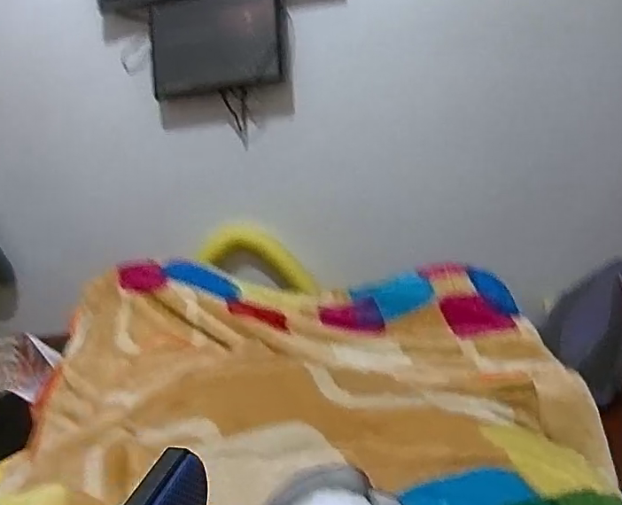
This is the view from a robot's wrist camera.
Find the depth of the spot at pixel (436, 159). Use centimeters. 156.8 cm from the camera.
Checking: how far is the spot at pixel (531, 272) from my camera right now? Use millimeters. 1627 mm, roughly.
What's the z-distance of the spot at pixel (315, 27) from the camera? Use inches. That's 59.2 in.
